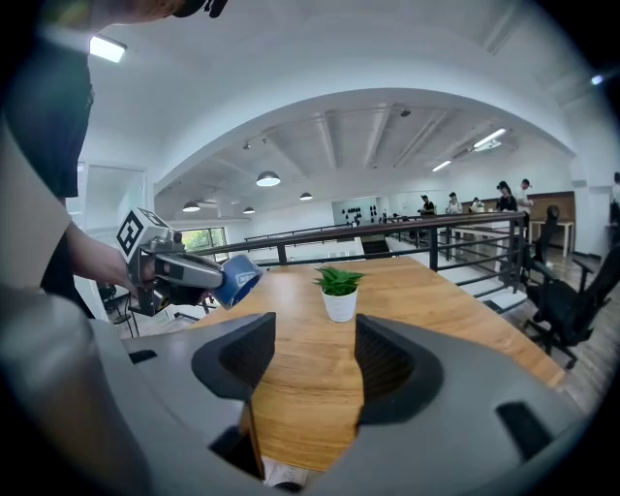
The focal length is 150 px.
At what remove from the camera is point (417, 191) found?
571.7 centimetres

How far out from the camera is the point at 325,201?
6.69 m

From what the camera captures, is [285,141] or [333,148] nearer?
[285,141]

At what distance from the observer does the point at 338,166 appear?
6.05 metres

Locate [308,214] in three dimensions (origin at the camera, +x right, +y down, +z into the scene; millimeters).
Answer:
(-171, -1477, 6887)

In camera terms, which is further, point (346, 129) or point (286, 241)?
point (346, 129)

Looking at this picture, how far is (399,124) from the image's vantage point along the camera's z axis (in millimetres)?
2980

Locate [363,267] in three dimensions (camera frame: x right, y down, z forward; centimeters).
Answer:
(31.4, 13.6, 85.7)

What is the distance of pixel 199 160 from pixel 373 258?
2.34m

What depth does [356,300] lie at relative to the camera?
0.51 metres

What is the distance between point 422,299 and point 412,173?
7593 mm

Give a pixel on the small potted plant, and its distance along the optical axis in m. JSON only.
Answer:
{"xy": [339, 294], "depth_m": 0.413}

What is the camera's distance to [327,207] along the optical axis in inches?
264.85

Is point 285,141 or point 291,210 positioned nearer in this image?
point 285,141

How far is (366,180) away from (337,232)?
630.3cm

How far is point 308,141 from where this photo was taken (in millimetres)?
3948

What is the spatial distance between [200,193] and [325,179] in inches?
213.16

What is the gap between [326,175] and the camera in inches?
253.50
